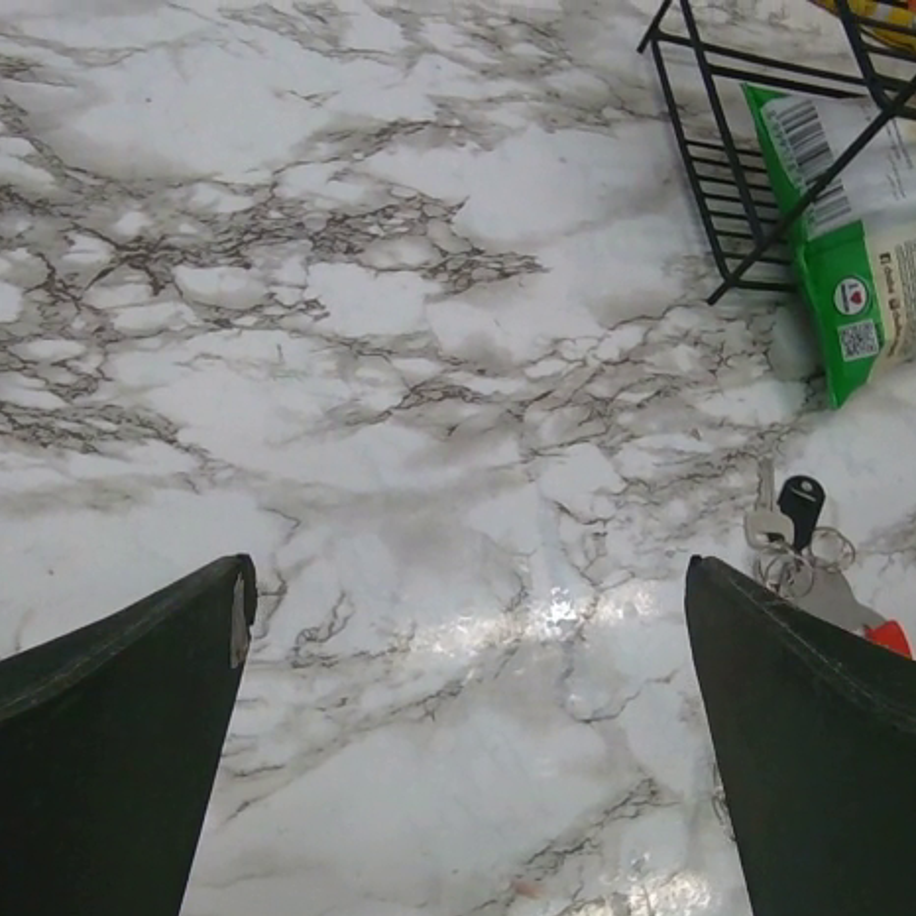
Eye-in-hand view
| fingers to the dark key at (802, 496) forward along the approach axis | 17.3 cm. |
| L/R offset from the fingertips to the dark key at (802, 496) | Right by 16.6 cm. |
